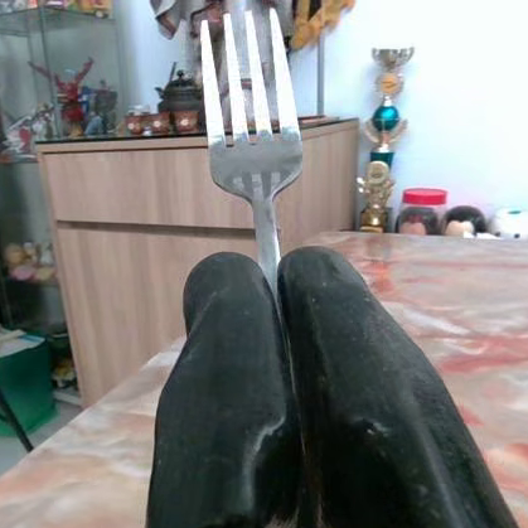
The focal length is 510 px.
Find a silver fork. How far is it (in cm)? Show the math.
Position in the image: (256, 166)
Opposite edges: (209, 158), (302, 149)
Span in the image = sqrt((302 - 209)^2 + (158 - 149)^2) = 93 px
Physical span ≈ 2.2 cm
Distance from the camera = focal length * physical span / span in the image = 510 * 2.2 / 93 = 12.1 cm
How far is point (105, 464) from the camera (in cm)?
32.3
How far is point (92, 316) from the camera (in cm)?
124.0
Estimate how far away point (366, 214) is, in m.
1.307
